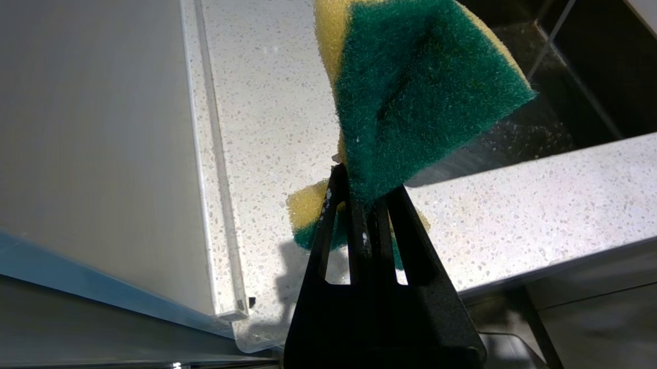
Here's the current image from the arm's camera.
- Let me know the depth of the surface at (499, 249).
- The surface at (499, 249) sits about 31.2 centimeters away.
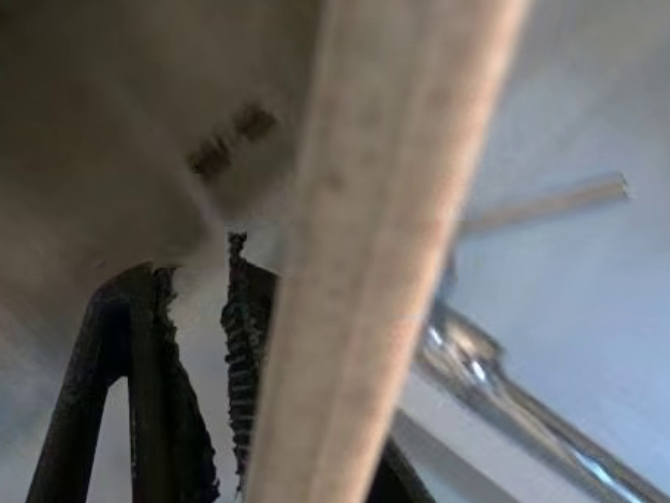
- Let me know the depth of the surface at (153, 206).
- The surface at (153, 206) sits about 43.6 centimeters away.
